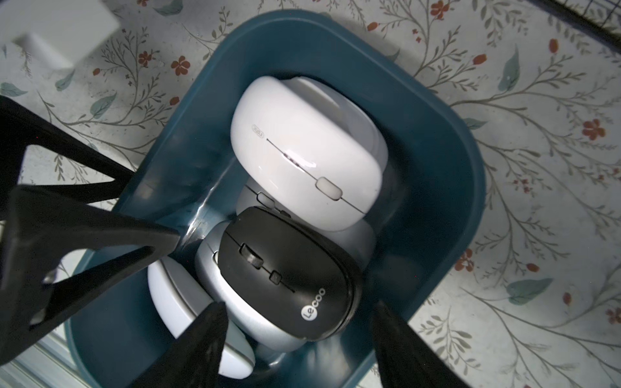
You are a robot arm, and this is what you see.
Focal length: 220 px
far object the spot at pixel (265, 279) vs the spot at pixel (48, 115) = spot at pixel (48, 115)
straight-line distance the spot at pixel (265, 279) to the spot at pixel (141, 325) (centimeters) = 11.4
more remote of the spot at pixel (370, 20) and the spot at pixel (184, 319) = spot at pixel (370, 20)
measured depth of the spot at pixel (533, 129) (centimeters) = 16.4
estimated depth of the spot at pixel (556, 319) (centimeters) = 16.4
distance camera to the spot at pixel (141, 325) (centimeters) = 16.6
